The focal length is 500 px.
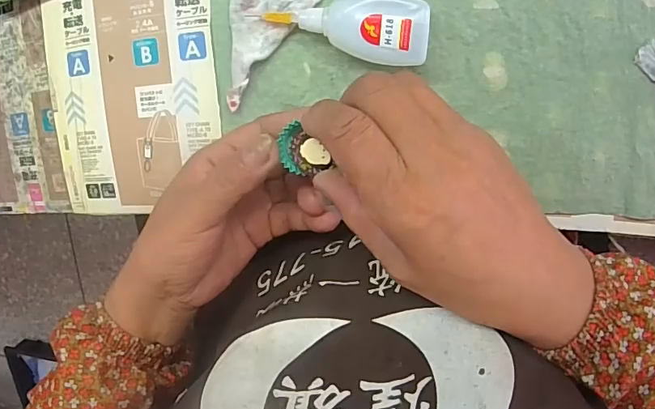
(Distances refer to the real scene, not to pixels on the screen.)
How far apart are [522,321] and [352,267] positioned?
0.107 m

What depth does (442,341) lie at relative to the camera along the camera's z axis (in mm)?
241

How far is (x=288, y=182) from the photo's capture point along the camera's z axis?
1.069 feet

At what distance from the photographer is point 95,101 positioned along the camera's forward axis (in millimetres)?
346

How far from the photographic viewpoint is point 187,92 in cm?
33.8

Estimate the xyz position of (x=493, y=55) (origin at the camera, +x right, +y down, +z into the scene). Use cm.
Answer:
(11.2, -9.9, 30.8)

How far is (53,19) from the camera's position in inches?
12.94

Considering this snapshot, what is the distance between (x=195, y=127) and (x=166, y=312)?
0.132 meters

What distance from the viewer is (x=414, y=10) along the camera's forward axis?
27.9 cm

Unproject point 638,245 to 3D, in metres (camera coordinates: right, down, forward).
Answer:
(0.826, 0.079, 1.122)

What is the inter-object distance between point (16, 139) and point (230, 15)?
0.716ft

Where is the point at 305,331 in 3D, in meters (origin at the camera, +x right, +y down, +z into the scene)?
(-0.011, 0.070, 0.269)

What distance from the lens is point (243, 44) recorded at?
31.4 cm

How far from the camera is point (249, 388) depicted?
0.241 meters

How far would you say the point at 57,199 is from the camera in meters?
0.381

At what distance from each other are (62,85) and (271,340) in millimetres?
256
